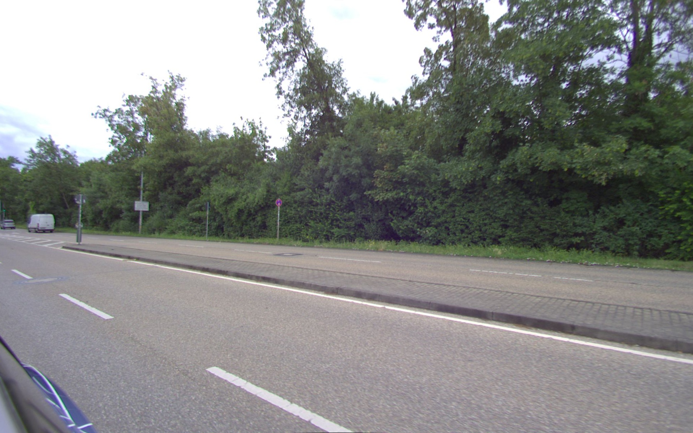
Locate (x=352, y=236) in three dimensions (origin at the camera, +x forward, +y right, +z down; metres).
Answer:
(19.49, 0.60, 1.10)

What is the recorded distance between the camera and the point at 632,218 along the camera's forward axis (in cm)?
1178

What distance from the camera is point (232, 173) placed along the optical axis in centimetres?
2947

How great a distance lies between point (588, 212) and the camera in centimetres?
1293

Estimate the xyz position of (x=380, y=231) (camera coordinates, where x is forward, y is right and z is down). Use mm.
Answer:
(18337, 2024, 814)

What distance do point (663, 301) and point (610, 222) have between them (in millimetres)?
7033

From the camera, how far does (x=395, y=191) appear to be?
1781 centimetres

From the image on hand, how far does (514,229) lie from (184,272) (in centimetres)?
1224

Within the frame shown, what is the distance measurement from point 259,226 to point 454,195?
14189mm

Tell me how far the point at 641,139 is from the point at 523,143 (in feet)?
14.2

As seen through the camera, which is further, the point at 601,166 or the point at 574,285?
the point at 601,166

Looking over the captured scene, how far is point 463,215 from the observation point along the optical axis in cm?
1548

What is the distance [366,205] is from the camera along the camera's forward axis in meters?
19.3

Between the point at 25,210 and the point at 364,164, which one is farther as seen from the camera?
the point at 25,210

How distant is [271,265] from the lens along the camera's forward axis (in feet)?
38.1

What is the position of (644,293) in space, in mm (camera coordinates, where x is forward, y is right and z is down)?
(7039, 5919, 1480)

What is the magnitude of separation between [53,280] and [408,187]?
13.7 metres

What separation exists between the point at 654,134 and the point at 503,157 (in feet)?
16.4

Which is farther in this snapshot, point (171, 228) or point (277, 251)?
point (171, 228)

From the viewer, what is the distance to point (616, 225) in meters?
12.5

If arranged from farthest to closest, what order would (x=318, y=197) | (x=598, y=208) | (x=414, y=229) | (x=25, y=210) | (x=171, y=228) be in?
(x=25, y=210) > (x=171, y=228) > (x=318, y=197) > (x=414, y=229) > (x=598, y=208)

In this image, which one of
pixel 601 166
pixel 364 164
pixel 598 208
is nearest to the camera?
pixel 601 166

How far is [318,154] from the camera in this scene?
23051 millimetres
